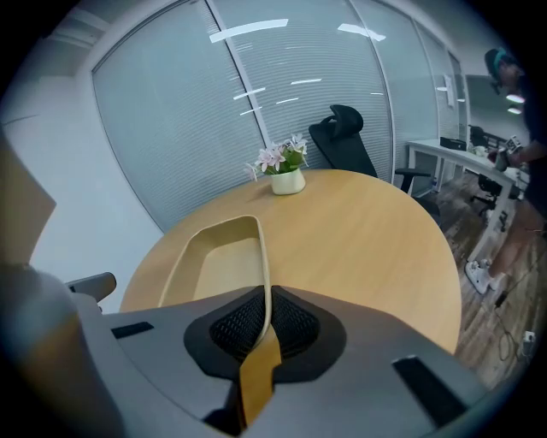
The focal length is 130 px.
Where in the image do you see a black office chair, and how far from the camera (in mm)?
[342,137], 569 mm

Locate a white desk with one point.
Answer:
(440, 153)

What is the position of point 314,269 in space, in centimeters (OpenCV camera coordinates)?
(6.6, 7.5, 19.3)

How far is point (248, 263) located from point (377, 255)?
0.197 meters

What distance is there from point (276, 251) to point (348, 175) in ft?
1.343

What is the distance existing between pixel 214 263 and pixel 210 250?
27 millimetres

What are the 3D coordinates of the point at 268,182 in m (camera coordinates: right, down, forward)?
(-0.025, -0.202, 0.657)

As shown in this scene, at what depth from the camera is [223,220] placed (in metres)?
0.448

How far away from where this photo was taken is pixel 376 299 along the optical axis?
0.402ft

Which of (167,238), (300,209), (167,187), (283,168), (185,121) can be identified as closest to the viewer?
(300,209)

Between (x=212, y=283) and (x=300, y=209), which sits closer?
(x=212, y=283)

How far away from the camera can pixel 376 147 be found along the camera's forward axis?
2.558 ft

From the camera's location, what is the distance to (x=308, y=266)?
0.655ft

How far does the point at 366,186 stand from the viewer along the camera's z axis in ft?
1.114

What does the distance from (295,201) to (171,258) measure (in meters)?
0.437

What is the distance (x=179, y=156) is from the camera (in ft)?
2.173

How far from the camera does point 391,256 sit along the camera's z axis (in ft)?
0.518

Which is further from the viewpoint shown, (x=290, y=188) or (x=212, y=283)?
(x=290, y=188)

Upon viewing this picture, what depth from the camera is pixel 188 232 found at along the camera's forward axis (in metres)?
0.464
